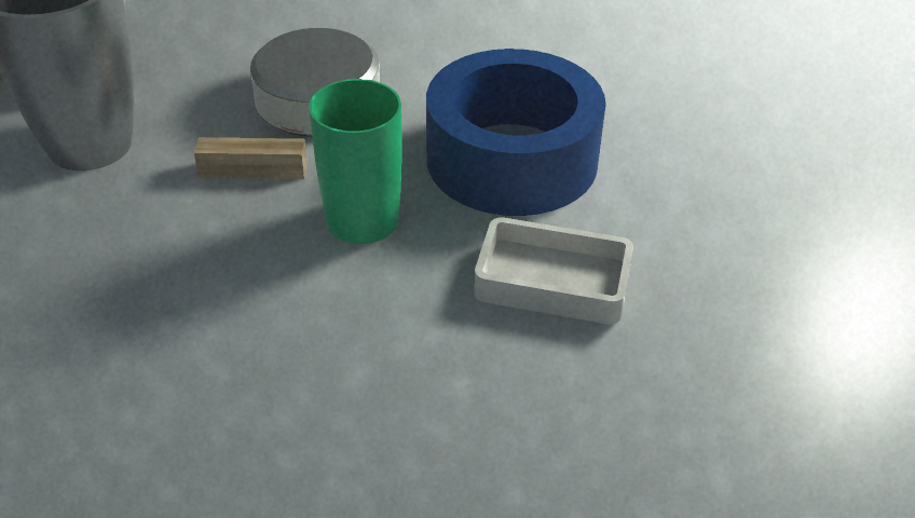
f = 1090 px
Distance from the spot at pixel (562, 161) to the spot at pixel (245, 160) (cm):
19.6 centimeters
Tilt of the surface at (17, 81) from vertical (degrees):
5 degrees
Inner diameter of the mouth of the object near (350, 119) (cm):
4.8 centimeters
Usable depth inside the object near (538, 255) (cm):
1.4 centimeters
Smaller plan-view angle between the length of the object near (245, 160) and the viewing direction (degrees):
90 degrees
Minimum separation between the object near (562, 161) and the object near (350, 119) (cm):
3.0 centimeters
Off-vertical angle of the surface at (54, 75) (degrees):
4 degrees
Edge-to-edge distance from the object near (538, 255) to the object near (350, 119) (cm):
5.6 centimeters
